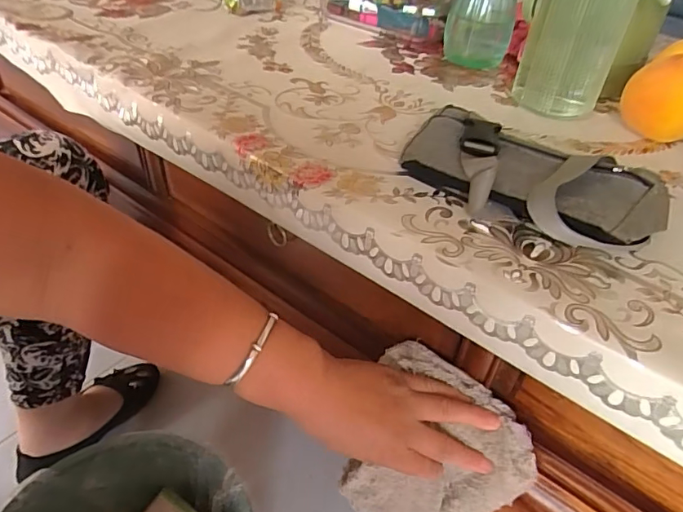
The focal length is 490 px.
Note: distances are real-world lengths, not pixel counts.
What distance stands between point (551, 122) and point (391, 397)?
0.336m

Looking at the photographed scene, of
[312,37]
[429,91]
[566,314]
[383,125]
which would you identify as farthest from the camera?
[312,37]

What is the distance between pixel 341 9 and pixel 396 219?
1.569ft

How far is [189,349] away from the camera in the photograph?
340 millimetres

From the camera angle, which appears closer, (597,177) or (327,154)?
(597,177)

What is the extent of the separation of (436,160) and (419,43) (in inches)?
13.41

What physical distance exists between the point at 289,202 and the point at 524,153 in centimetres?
19.8

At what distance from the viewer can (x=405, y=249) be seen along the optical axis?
1.139 feet

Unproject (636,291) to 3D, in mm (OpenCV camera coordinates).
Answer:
(194, 23, 319)

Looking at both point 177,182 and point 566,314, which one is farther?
point 177,182

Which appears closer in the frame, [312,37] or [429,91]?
[429,91]

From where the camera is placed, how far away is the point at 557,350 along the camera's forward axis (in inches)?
11.84

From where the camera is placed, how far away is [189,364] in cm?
34.5

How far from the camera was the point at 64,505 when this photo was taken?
1.549 ft

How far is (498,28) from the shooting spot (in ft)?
1.990

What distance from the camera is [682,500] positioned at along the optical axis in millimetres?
345

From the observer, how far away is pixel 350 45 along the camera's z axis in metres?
0.658

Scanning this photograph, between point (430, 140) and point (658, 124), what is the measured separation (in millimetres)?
253

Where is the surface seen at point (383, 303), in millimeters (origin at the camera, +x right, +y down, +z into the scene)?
(40, 45, 460)

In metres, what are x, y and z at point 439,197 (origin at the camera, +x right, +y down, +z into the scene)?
(0.078, -0.046, 0.388)

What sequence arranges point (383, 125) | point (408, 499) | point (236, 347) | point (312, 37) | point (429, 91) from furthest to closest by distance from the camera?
point (312, 37), point (429, 91), point (383, 125), point (408, 499), point (236, 347)

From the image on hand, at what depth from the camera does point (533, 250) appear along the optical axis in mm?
344

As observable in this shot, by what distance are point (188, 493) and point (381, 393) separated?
28.8 cm
